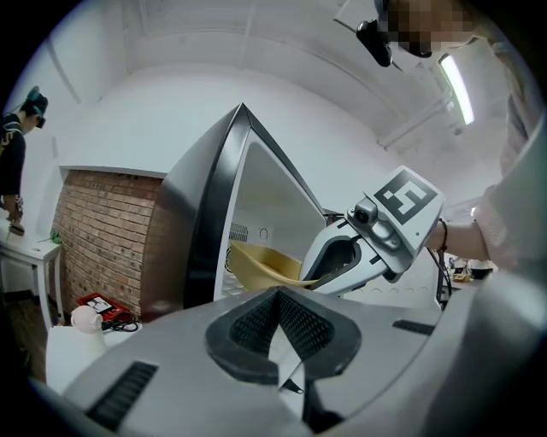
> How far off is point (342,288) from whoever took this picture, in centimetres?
12.3cm
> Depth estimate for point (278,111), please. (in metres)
0.955m
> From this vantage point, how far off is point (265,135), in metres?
0.136m
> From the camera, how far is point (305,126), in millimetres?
1015mm
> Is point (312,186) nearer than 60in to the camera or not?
yes
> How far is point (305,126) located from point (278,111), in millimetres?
284mm
